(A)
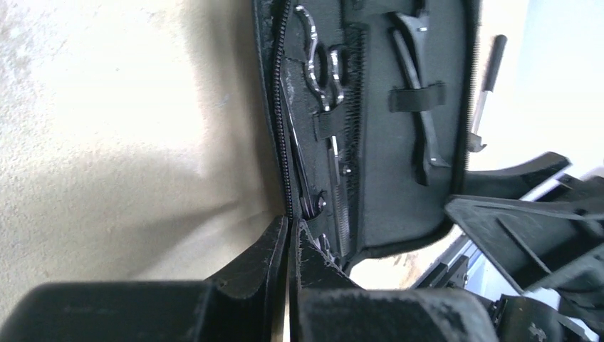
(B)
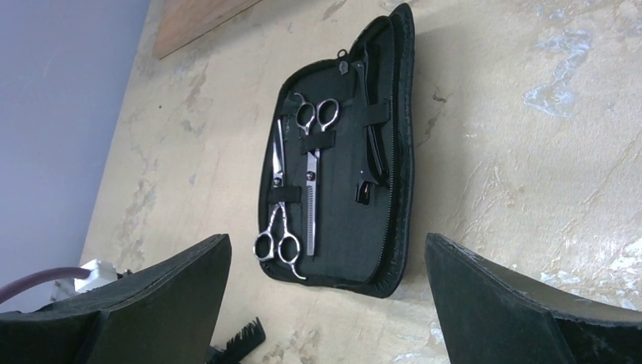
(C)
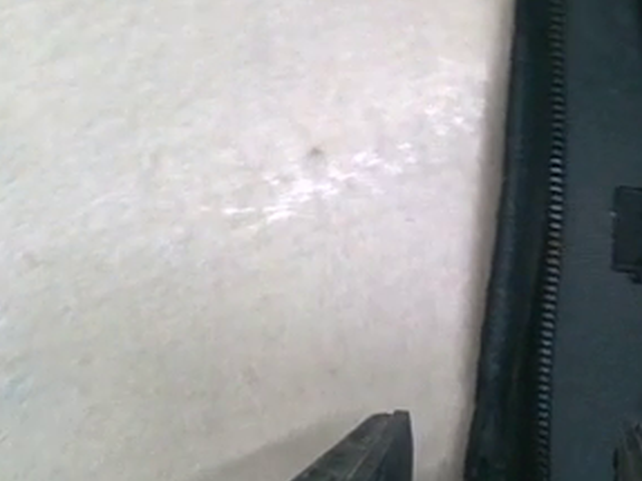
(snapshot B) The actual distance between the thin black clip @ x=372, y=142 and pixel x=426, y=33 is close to 5 inches.
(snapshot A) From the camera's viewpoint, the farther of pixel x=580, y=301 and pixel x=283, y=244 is pixel x=580, y=301.
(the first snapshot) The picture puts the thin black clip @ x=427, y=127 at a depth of 8 inches.
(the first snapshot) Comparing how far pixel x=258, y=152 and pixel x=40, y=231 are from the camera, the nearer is pixel x=40, y=231.
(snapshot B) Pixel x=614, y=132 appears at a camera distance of 8 inches.
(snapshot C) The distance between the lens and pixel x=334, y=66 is 7 inches.
